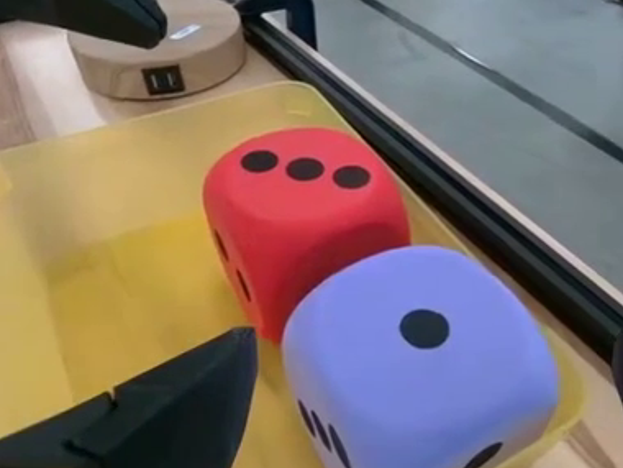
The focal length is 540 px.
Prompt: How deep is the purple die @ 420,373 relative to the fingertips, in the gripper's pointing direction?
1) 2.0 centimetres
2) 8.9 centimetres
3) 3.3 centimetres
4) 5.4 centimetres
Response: 4

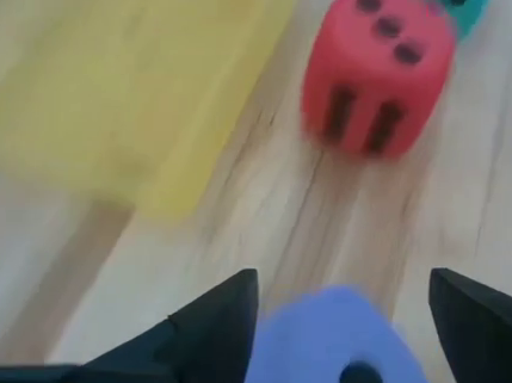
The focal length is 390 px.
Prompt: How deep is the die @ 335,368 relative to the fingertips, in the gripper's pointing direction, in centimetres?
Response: 2.0 centimetres

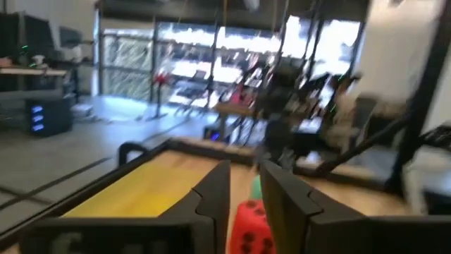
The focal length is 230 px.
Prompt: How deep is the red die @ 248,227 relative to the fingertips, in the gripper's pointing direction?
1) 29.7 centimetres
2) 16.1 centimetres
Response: 2

